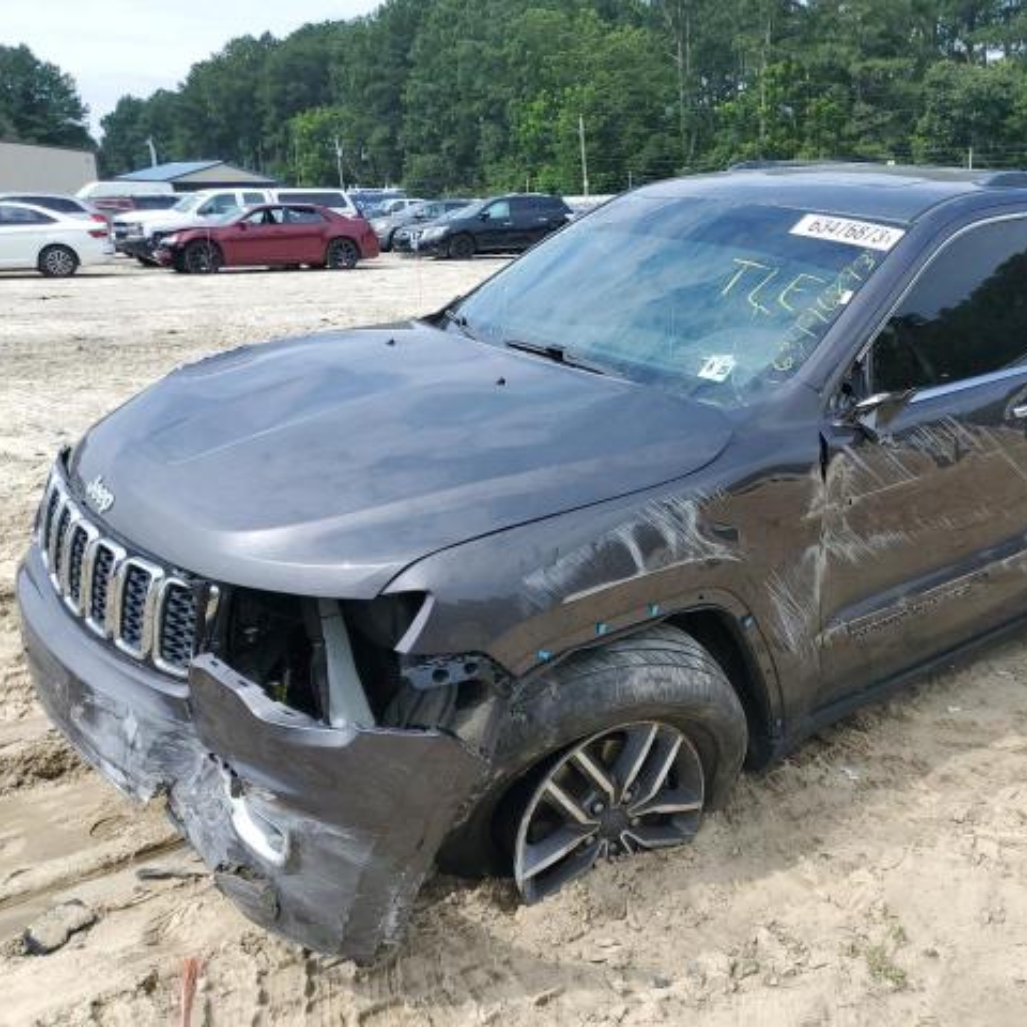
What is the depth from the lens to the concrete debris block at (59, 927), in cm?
281.9
